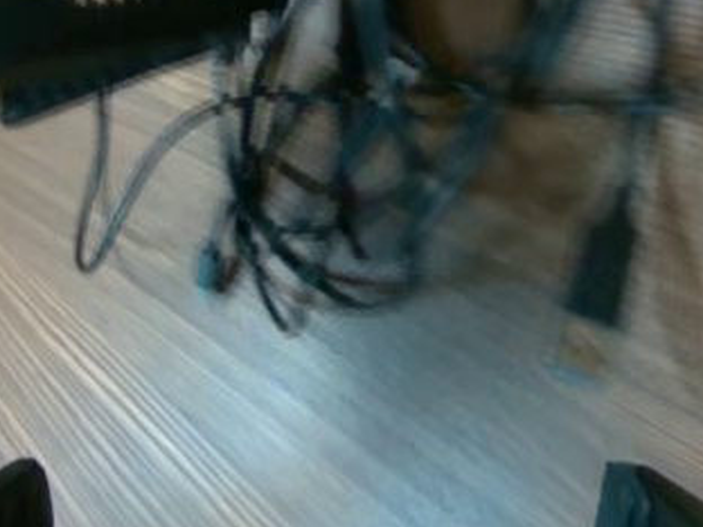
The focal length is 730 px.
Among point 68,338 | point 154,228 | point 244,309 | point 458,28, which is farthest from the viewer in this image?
point 68,338

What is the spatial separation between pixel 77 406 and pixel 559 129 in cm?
27.6

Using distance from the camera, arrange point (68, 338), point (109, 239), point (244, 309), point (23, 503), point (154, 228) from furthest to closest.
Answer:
point (68, 338) > point (109, 239) > point (154, 228) > point (244, 309) > point (23, 503)

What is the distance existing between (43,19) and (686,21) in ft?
0.484

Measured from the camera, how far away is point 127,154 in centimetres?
32.4

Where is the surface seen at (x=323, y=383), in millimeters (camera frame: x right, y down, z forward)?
(-10, 41, 255)

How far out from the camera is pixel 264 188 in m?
0.268

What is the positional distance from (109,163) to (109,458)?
13.9 cm

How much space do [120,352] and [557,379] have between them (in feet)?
0.694

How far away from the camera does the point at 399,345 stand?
23.3cm

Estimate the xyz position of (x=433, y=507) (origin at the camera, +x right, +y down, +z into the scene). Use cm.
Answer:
(2.5, 7.5, 22.8)

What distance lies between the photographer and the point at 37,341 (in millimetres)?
386

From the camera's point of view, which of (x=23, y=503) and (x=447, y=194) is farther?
(x=447, y=194)

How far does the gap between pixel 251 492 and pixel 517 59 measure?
0.185 metres

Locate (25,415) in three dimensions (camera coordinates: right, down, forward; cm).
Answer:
(-17.8, 8.3, 39.8)

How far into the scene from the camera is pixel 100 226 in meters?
0.340

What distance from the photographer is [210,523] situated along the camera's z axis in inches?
11.76

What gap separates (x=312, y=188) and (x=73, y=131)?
0.163 m

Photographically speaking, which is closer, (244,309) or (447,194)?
(447,194)

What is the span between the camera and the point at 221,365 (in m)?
0.289

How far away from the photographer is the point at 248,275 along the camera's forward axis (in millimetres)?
276

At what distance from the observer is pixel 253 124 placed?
10.61 inches

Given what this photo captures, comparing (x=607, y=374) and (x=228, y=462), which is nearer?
(x=607, y=374)
